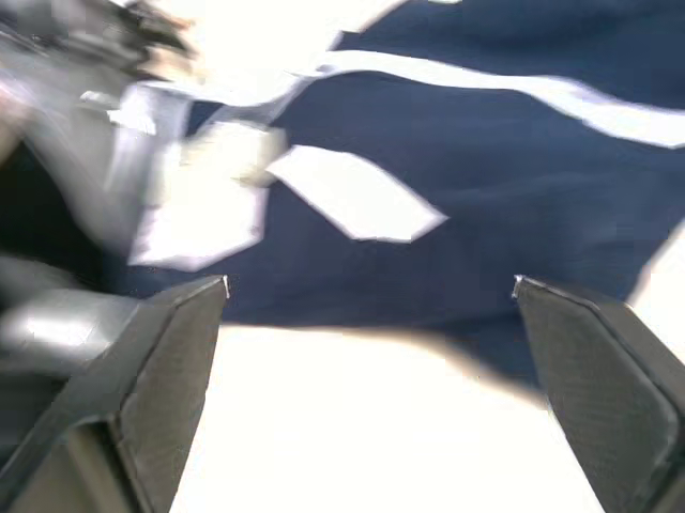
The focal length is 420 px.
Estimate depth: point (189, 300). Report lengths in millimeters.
79mm.

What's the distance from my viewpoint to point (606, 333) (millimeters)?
69mm.

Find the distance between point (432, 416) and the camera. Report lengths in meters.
0.186m.

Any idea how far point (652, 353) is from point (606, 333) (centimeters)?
0.7cm.

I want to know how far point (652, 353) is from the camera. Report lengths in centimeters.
6.4cm.

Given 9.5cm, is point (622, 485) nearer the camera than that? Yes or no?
Yes.

